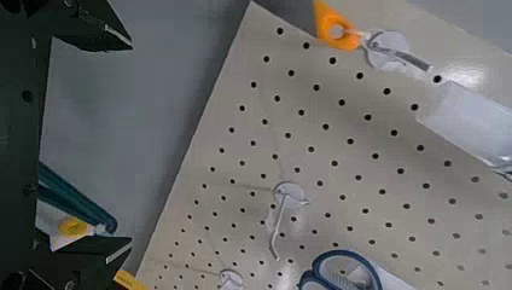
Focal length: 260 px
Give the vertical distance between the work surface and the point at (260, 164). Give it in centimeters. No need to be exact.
3 centimetres

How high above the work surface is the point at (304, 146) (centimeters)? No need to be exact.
3 centimetres

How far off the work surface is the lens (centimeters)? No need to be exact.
30 centimetres

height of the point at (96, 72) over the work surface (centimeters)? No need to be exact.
0 centimetres

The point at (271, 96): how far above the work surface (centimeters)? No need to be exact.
3 centimetres

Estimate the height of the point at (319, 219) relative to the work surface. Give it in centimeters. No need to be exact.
3 centimetres

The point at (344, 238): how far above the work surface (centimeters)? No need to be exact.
3 centimetres

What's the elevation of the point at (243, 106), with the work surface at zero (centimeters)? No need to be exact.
3 centimetres

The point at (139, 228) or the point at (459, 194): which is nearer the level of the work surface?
The point at (139, 228)

